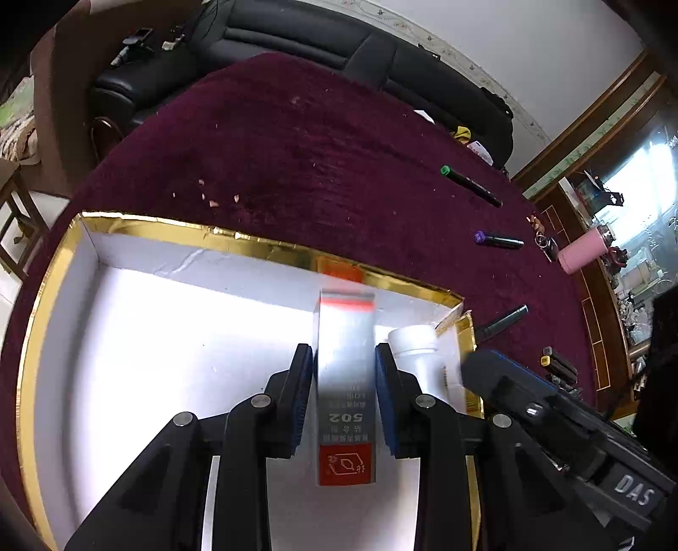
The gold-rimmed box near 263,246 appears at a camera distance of 114 mm.
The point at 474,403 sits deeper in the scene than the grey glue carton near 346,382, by 21 mm.
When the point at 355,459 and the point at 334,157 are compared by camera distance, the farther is the point at 334,157.
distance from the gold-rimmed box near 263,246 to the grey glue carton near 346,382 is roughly 70 mm
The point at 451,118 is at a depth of 1036 mm.
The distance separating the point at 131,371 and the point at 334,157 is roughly 228 mm.
